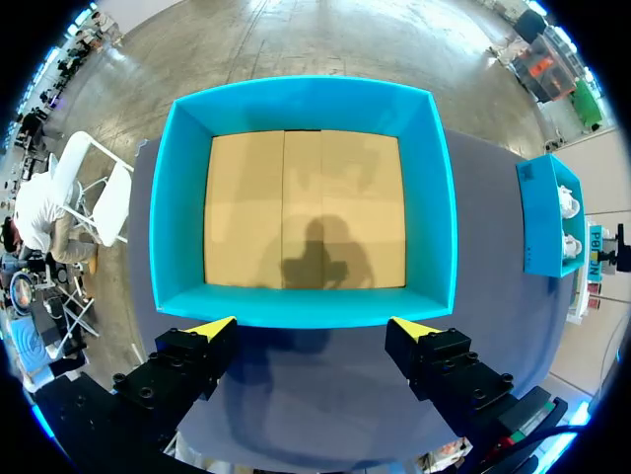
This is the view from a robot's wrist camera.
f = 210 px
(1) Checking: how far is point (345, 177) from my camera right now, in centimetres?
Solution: about 33.8 centimetres
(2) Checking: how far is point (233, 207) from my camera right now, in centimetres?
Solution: about 33.6 centimetres
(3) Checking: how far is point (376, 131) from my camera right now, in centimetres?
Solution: about 32.8 centimetres
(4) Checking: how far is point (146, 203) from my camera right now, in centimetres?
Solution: about 34.1 centimetres
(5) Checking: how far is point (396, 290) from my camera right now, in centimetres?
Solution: about 31.5 centimetres
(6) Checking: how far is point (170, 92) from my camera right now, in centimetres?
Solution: about 106.5 centimetres
